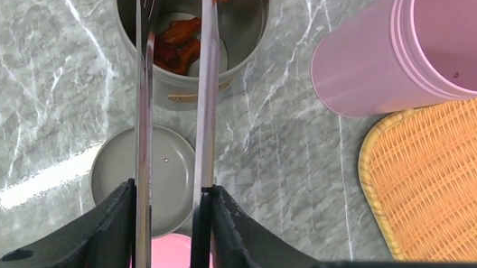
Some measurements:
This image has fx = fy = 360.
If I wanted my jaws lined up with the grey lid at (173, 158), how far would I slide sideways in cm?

1.2cm left, more or less.

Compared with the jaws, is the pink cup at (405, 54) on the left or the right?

Should be right.

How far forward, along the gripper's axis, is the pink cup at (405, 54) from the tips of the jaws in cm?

13.5cm from the fingertips.

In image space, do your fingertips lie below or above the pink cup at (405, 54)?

In the shot, the fingertips are below the pink cup at (405, 54).

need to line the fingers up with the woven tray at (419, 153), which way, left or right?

My answer: right.

